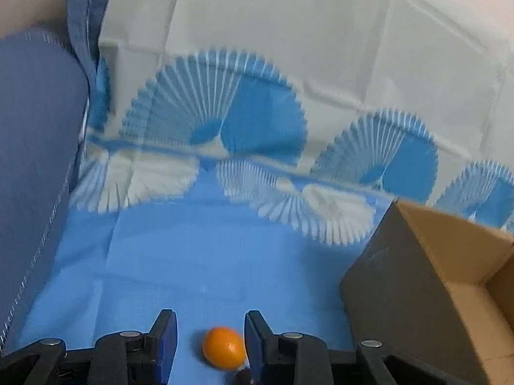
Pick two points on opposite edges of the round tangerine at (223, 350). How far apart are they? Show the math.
Real span ~ 3.7 cm
Edges: (221, 369), (227, 327)
Span in the image = sqrt((227 - 221)**2 + (369 - 327)**2) = 42 px
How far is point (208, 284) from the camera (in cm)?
37.5
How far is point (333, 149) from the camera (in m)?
0.55
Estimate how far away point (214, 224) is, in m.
0.45
